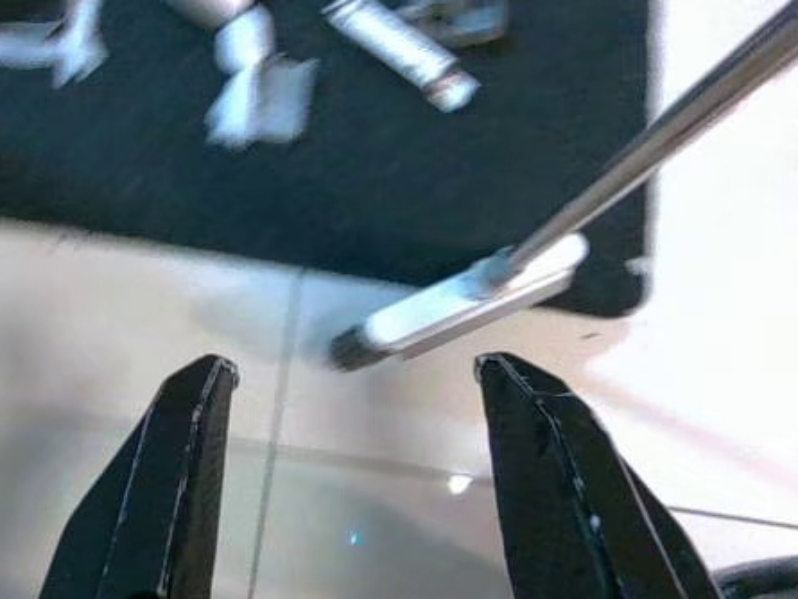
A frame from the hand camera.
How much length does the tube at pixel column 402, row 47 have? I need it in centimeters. 18.1
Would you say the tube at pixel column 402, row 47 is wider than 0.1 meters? no
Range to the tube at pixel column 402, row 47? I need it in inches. 30.2
